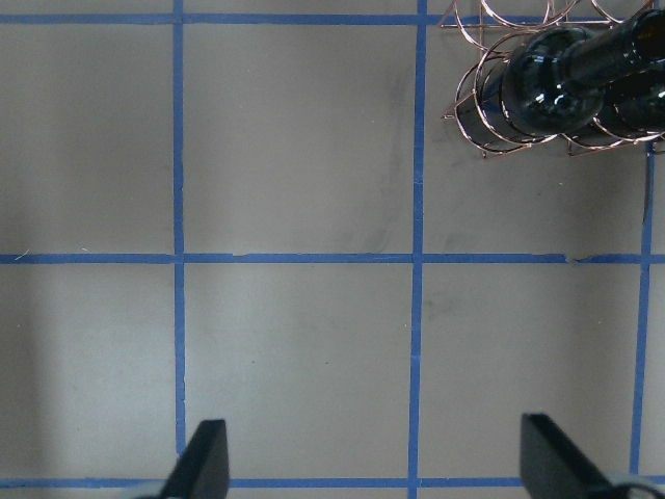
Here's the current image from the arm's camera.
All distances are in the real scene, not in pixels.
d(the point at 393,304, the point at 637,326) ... 10.2 inches.
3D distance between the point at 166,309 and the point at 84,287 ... 3.4 inches.
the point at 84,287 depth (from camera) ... 19.3 inches.
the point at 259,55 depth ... 18.8 inches.
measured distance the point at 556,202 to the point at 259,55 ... 13.2 inches.
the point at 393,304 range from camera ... 19.5 inches.
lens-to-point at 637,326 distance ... 19.7 inches.
